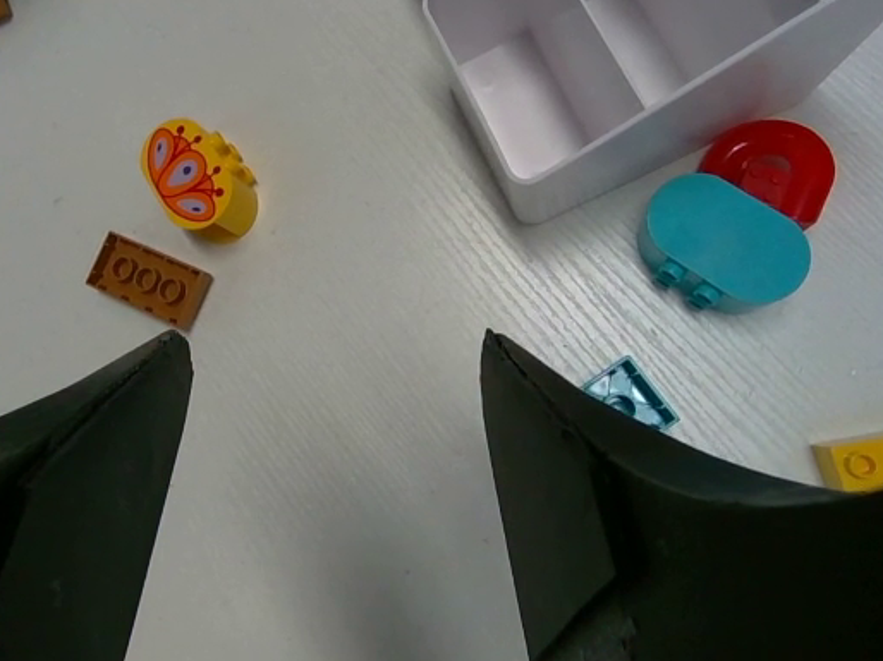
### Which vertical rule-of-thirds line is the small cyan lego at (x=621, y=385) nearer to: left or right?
Right

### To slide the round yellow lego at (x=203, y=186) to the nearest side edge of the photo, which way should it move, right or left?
Left

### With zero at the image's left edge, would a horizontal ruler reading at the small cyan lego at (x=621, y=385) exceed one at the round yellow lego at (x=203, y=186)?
Yes

